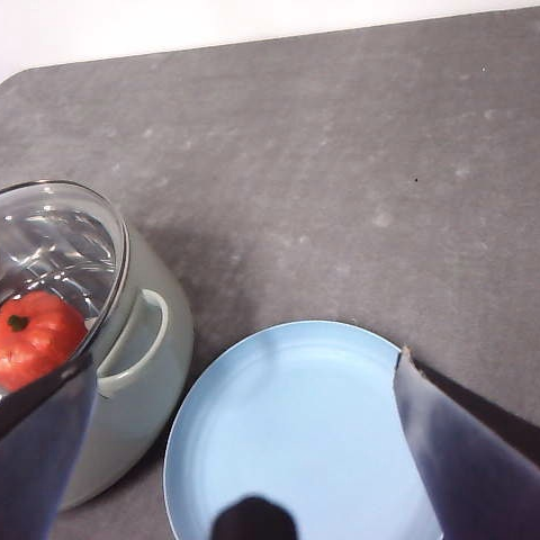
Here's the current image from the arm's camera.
relative position of the blue plate at <288, 422> wrt fingertips in gripper coords
=> 3.2 cm to the right / 17.5 cm down / 19.9 cm forward
What distance lies between the pumpkin at <36, 331> and the tips of the gripper?
=> 28.9 cm
What lateral offset separates the lid at <51, 236> from the gripper's fingertips?
=> 17.3 cm to the left
Camera-to-lid at <51, 236> range?
=> 45.3 cm
